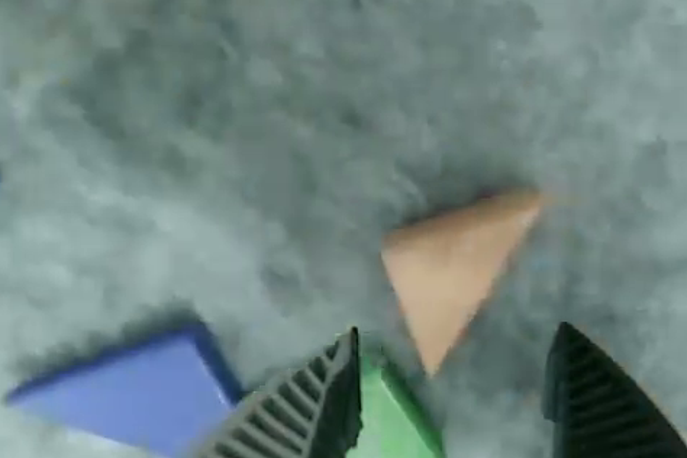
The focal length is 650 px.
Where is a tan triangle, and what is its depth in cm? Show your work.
Location: (450, 261)
Edge pixels: (402, 227), (492, 288)
Size in pixels = sqrt((492 - 402)^2 + (288 - 227)^2) = 109 px
Physical size ≈ 2.2 cm
Distance from the camera = focal length * physical size / size in pixels = 650 * 2.2 / 109 = 13.1 cm
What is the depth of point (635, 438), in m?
0.099
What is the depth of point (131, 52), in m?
0.116
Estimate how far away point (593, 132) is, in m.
0.129
